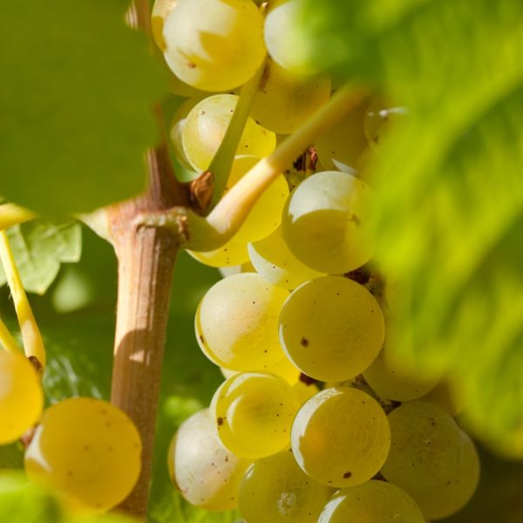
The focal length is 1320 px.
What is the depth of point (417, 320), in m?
0.145
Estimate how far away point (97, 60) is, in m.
0.167
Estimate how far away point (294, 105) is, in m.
0.213
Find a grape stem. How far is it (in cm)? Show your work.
Location: (252, 181)
Endpoints: (182, 244), (365, 89)
Span in pixels = sqrt((365 - 182)^2 + (244 - 89)^2) = 240 px
Real span ≈ 3.5 cm
Depth = focal length * real span / span in pixels = 1320 * 3.5 / 240 = 19.2 cm
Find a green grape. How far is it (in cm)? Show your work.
Location: (85, 453)
Endpoints: (40, 423), (133, 485)
Span in pixels = sqrt((133 - 40)^2 + (485 - 423)^2) = 112 px
Real span ≈ 1.5 cm
Depth = focal length * real span / span in pixels = 1320 * 1.5 / 112 = 17.7 cm
